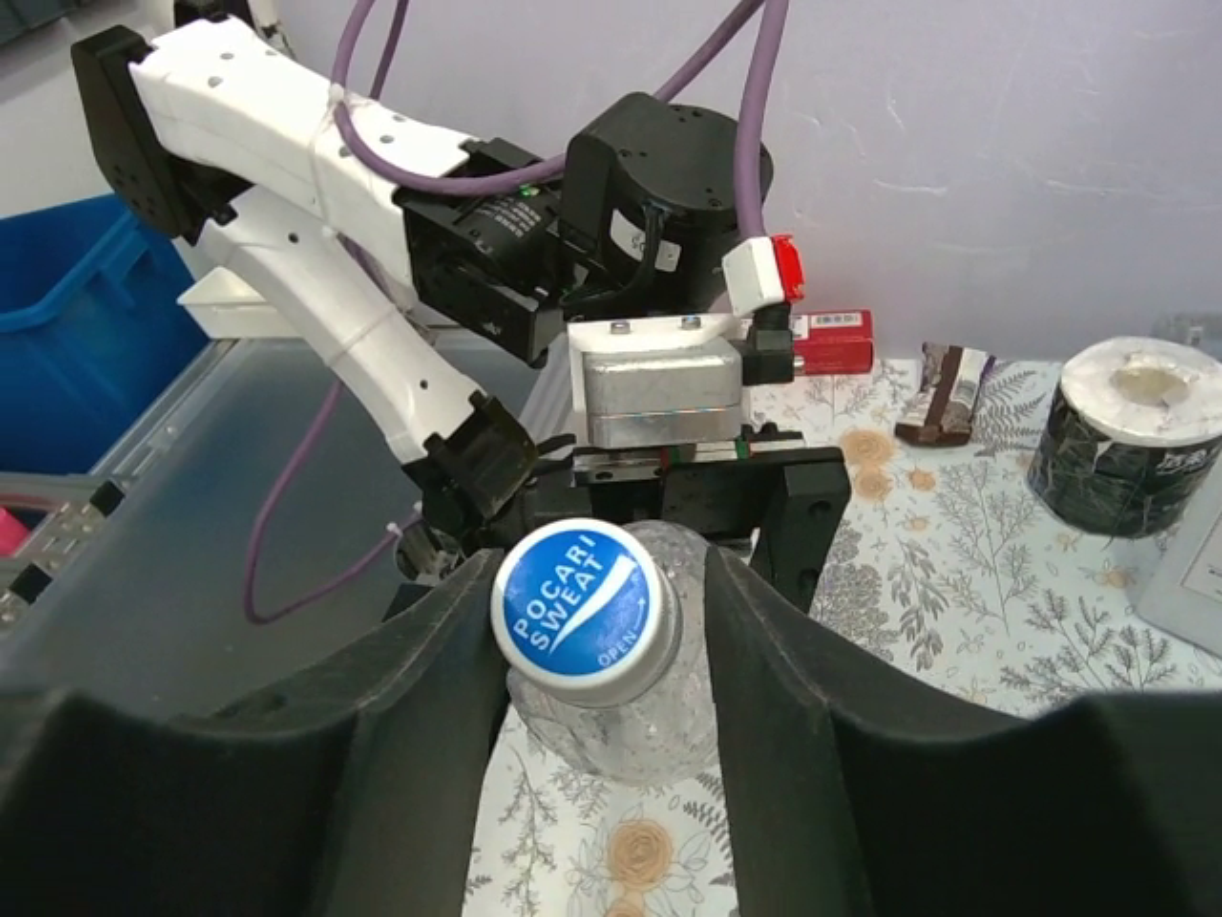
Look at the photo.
Prompt: Is the blue bottle cap small enough across to fit a 1.3 centimetres opening? Yes or no?
Response: No.

